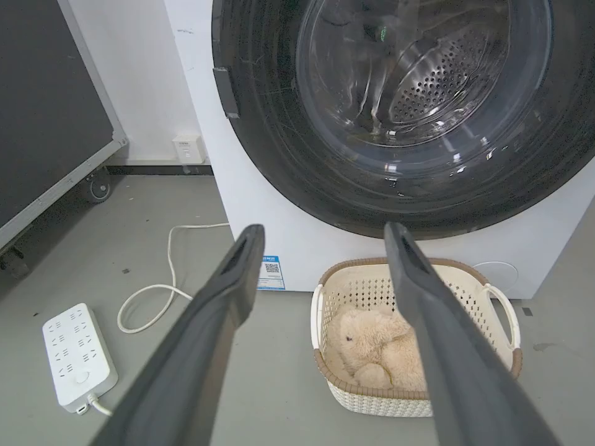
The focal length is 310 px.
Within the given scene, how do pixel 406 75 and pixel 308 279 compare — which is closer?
pixel 406 75

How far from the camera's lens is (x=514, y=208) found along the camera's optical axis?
0.397 metres

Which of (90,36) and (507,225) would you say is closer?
(507,225)

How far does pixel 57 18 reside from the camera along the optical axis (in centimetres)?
86.5

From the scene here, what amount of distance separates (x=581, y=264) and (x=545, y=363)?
0.320m

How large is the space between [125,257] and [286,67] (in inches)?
29.41

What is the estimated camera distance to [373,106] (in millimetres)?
431

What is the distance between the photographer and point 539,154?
0.351 metres

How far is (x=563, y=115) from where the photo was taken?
12.48 inches

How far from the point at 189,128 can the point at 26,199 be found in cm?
49.6

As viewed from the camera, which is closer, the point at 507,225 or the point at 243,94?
the point at 243,94

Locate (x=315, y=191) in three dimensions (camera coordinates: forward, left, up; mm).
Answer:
(458, -27, 48)

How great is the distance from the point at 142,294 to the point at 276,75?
636mm

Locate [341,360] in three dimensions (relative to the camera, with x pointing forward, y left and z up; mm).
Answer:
(480, -69, -219)

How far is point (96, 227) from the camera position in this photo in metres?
1.031

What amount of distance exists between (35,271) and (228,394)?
715mm

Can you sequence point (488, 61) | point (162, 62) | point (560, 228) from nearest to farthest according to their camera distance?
point (488, 61), point (560, 228), point (162, 62)

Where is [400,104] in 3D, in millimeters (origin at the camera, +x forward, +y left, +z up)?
(424, -150, 173)

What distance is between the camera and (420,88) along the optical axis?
40.4cm

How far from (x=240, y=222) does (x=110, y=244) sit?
0.590 m

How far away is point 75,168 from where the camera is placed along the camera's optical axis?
3.176 feet

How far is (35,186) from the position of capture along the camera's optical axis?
33.32 inches

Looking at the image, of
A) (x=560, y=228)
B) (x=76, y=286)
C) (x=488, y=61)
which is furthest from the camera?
(x=76, y=286)
